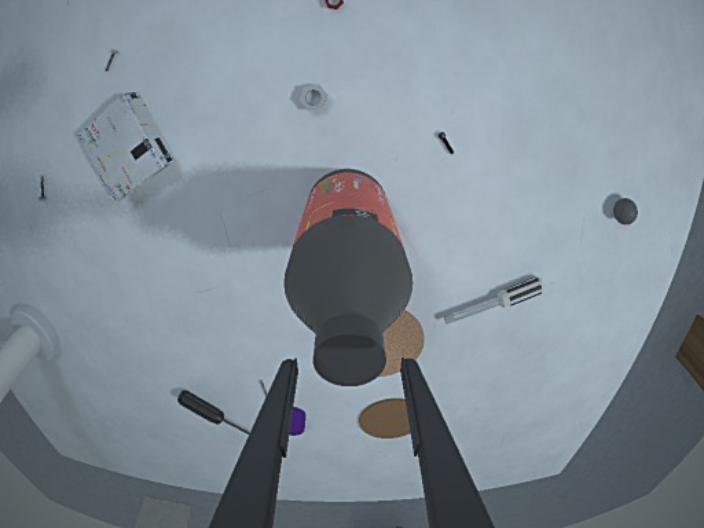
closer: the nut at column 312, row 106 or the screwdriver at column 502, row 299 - The nut.
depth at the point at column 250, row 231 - 31.6 cm.
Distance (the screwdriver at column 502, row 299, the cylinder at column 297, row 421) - 28.1 cm.
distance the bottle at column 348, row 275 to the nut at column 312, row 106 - 16.1 cm.
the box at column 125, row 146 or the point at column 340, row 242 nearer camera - The point at column 340, row 242.
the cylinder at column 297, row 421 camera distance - 41.1 cm.
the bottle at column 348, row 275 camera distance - 16.1 cm.
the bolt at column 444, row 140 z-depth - 27.5 cm.
